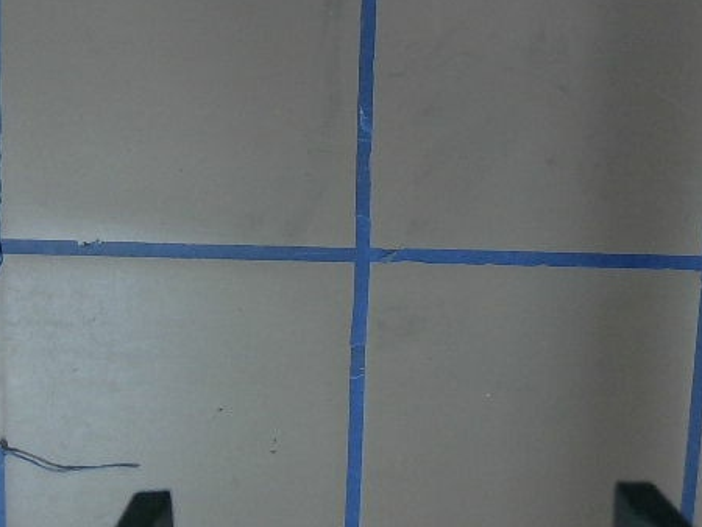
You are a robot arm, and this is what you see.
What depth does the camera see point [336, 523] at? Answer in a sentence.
It's 51.6 cm away.
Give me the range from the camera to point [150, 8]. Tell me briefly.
About 46.3 cm.
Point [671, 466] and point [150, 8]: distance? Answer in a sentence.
I get 47.5 cm.
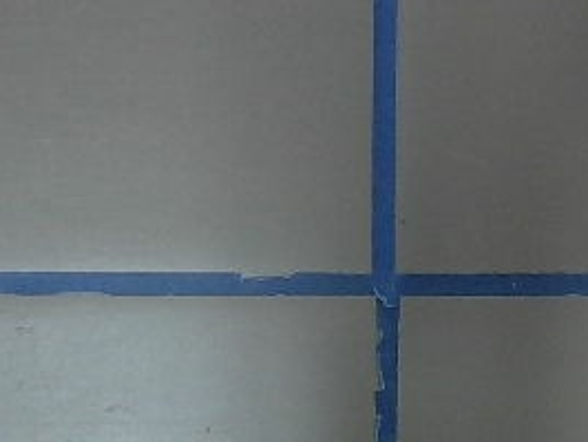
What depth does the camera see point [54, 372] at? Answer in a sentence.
It's 44.8 cm away.
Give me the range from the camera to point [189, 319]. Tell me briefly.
About 44.8 cm.
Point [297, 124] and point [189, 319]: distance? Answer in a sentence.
I get 9.7 cm.
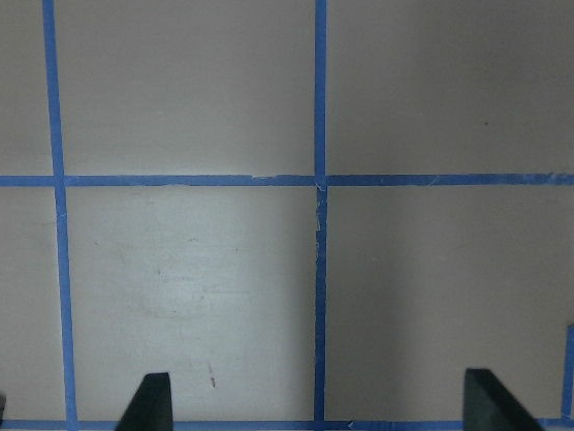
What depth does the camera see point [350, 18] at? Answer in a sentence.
It's 42.2 cm away.
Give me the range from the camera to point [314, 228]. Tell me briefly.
About 44.7 cm.
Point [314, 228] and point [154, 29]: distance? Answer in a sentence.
I get 22.9 cm.
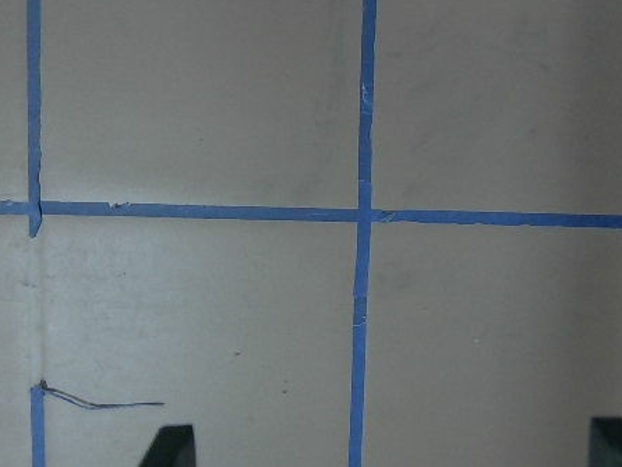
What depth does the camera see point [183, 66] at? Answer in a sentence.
It's 47.5 cm away.
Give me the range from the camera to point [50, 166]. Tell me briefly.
About 48.9 cm.
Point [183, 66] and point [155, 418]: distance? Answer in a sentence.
I get 27.1 cm.
